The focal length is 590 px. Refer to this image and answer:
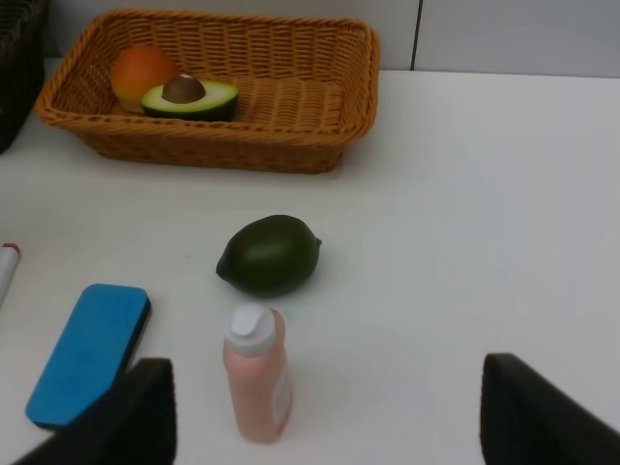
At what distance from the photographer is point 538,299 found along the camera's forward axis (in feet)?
1.46

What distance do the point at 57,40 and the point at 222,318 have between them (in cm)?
40.7

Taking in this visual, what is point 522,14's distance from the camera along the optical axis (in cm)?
57.3

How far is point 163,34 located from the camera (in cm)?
59.4

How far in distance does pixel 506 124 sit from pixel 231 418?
381mm

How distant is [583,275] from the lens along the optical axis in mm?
460

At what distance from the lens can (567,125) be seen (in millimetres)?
574

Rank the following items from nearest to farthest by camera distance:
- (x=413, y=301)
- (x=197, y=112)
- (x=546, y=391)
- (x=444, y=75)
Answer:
1. (x=546, y=391)
2. (x=413, y=301)
3. (x=197, y=112)
4. (x=444, y=75)

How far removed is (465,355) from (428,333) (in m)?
0.03

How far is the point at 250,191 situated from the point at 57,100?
18.4 cm

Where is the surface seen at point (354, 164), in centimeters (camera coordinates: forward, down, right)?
(54.2, -6.3, 4.1)

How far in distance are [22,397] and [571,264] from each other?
0.41 metres

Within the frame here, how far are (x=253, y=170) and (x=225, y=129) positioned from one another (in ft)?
0.21

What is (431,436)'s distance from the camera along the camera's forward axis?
14.96 inches

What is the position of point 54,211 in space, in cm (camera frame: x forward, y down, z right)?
(50.8, -1.8, -21.8)

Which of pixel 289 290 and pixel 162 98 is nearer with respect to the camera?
pixel 289 290

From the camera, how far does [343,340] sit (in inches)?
16.71

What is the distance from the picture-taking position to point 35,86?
1.959ft

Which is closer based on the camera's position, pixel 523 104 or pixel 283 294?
pixel 283 294

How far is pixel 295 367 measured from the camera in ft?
1.35

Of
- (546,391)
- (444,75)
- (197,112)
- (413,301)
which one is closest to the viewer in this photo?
(546,391)

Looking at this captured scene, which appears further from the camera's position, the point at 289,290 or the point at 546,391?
the point at 289,290

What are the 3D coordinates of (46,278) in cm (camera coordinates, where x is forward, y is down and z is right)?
(46.2, 3.5, -20.4)
